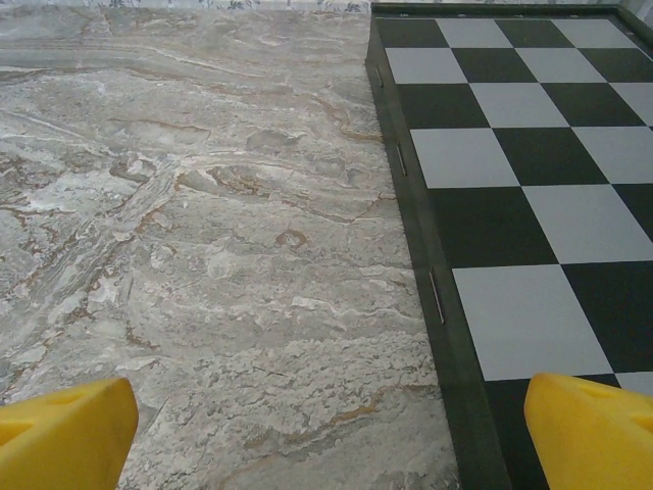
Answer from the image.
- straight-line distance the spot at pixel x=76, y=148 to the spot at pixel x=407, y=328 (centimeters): 21.1
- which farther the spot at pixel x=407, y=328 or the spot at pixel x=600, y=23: spot at pixel x=600, y=23
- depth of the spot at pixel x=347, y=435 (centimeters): 14.1
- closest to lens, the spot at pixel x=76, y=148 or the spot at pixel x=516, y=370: spot at pixel x=516, y=370
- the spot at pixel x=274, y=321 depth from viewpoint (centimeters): 16.7
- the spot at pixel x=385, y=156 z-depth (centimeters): 23.1
